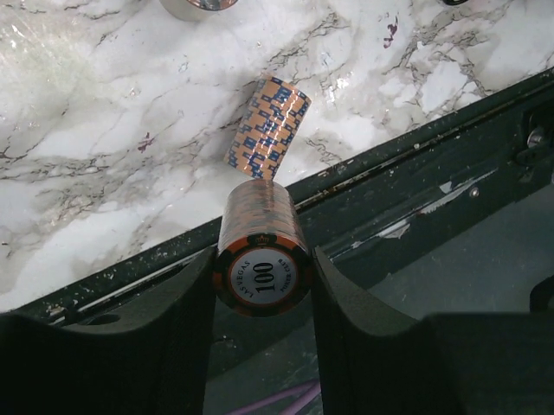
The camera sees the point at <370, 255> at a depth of 36.1 centimeters.
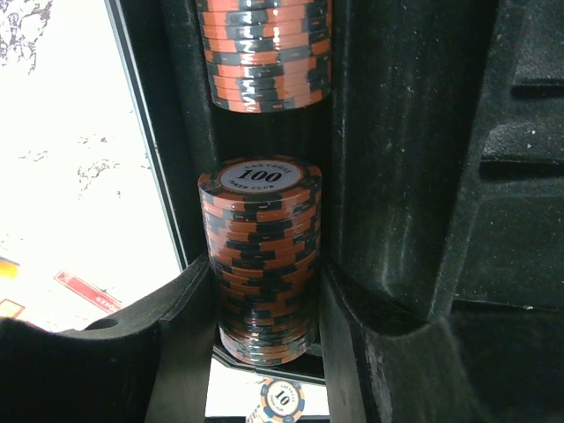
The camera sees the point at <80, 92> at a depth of 17.3 centimeters.
